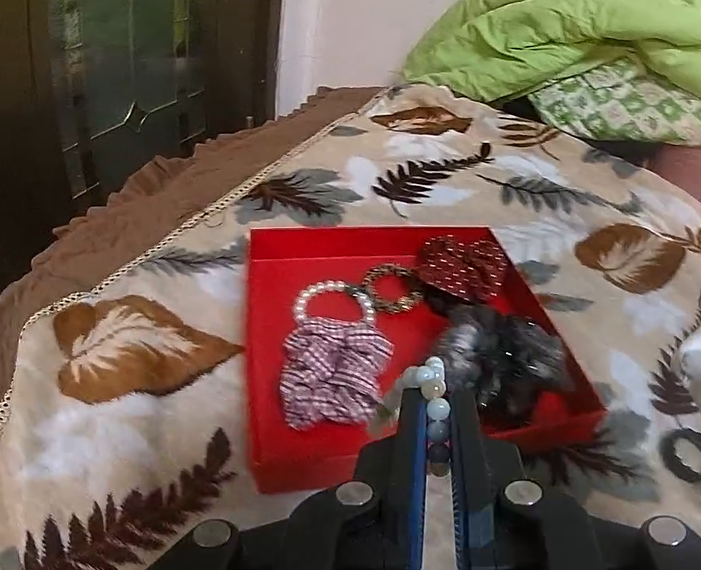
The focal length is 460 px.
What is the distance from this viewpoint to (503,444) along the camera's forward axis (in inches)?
3.65

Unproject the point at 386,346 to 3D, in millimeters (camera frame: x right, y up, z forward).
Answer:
(25, -44, 327)

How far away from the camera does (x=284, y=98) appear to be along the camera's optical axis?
3.623 feet

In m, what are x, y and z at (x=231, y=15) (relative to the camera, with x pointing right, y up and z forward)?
(-0.285, 0.576, 0.864)

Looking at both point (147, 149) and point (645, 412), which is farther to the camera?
point (147, 149)

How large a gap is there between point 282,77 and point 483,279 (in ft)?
2.97

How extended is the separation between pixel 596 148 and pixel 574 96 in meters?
0.09

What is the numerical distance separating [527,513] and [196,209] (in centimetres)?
46.6

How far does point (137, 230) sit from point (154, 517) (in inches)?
11.79

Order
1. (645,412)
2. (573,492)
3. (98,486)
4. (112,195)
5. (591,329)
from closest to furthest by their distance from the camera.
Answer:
(98,486)
(573,492)
(645,412)
(591,329)
(112,195)

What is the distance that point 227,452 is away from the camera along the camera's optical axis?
10.72 inches

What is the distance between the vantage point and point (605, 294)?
433 millimetres

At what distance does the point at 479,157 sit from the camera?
0.61 metres

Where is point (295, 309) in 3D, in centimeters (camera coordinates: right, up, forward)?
(-4.5, -1.9, 37.4)

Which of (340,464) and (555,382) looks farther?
(555,382)

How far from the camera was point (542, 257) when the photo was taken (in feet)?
1.57

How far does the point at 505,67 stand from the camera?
638 millimetres

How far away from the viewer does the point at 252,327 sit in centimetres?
35.2

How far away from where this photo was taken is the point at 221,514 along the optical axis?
242 mm

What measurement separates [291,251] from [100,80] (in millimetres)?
564

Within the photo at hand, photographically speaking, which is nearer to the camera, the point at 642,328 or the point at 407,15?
the point at 642,328

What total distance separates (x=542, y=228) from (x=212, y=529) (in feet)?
1.69

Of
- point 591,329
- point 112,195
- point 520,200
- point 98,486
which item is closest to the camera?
point 98,486
